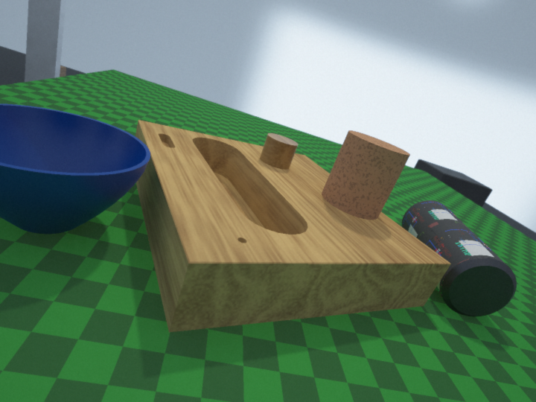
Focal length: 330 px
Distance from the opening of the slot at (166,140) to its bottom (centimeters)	0.7
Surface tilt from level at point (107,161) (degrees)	60
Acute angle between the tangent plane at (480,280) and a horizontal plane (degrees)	90
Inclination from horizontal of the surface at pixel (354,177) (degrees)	90
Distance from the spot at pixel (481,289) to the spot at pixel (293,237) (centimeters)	16.2
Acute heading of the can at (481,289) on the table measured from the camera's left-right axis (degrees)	82
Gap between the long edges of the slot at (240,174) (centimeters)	4.8
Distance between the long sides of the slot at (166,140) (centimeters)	1.0
